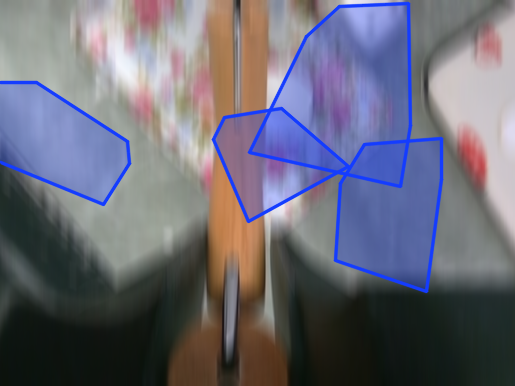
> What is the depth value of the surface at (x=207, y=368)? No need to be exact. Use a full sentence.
The camera sees the surface at (x=207, y=368) at a depth of 3 in.
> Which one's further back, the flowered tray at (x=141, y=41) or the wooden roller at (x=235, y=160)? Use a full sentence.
Measured from the camera, the farther of the flowered tray at (x=141, y=41) and the wooden roller at (x=235, y=160) is the flowered tray.
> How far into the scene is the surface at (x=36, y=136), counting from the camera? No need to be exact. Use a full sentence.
From the viewpoint of this photo, the surface at (x=36, y=136) is 14 in away.
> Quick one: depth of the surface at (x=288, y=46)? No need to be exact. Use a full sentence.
The surface at (x=288, y=46) lies at roughly 15 in from the camera.
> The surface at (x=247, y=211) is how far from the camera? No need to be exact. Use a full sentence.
The camera is separated from the surface at (x=247, y=211) by 5 in.
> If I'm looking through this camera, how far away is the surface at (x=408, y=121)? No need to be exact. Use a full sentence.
The estimated depth of the surface at (x=408, y=121) from the camera is 16 in.
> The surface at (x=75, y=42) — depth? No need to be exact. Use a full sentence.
The estimated depth of the surface at (x=75, y=42) from the camera is 14 in.
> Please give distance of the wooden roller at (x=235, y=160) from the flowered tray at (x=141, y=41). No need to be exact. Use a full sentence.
The wooden roller at (x=235, y=160) and the flowered tray at (x=141, y=41) are 11 in apart.
